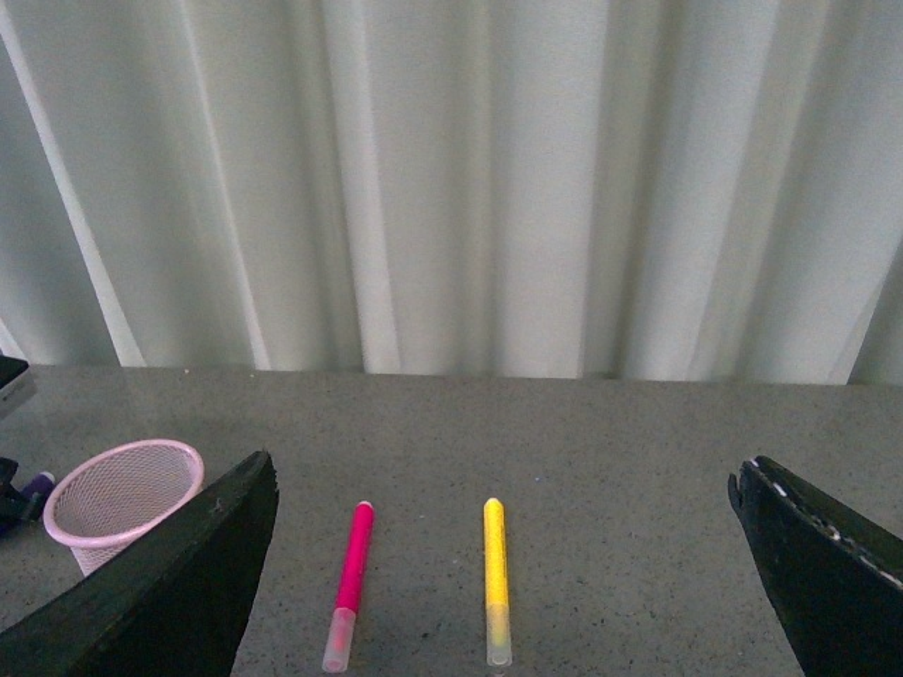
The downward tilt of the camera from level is 29°.
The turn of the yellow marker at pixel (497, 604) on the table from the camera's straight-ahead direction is 2°.
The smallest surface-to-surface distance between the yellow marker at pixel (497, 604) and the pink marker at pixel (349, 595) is 9 centimeters.
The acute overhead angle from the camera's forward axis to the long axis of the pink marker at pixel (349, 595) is 2°.
